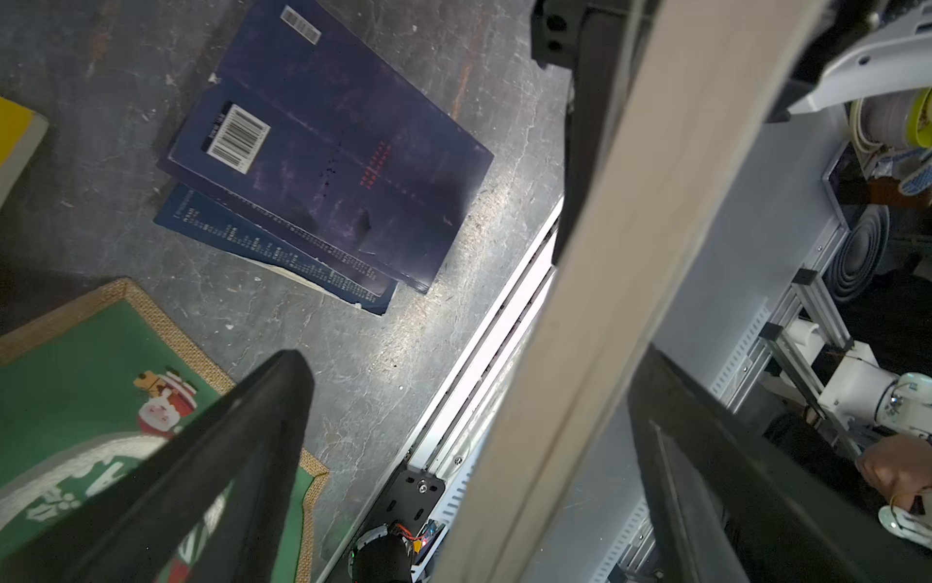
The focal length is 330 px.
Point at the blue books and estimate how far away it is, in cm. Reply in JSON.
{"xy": [328, 166], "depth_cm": 30.2}
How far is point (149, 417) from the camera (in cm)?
25.4
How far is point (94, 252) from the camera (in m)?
0.25
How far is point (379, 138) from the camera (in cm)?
32.1
